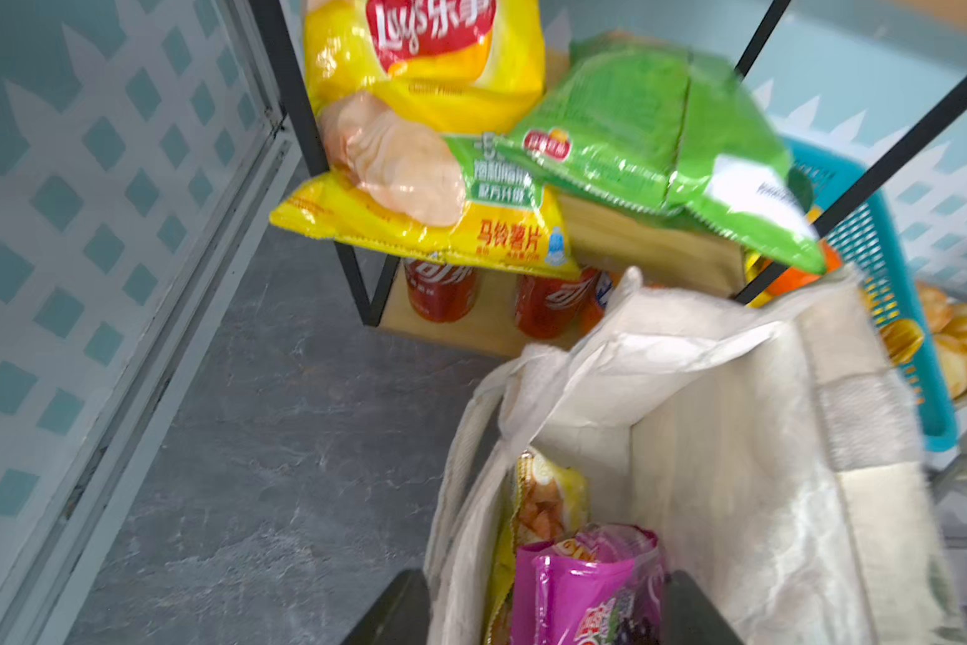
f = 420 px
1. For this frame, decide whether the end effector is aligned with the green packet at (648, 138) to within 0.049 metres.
No.
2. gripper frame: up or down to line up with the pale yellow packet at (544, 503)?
Down.
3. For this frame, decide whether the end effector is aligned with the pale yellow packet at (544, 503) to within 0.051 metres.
No.
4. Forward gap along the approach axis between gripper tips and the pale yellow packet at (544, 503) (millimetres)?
154 millimetres.
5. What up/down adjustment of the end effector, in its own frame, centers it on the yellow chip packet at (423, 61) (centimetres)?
Up: 12.2 centimetres.
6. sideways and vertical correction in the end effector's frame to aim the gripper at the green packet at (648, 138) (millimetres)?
Right: 55 millimetres; up: 85 millimetres.
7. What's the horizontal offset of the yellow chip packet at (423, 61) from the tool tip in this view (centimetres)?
Left: 6.4 centimetres.
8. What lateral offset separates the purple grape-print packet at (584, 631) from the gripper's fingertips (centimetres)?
Right: 2.3 centimetres.
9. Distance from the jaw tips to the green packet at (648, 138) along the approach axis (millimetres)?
167 millimetres.
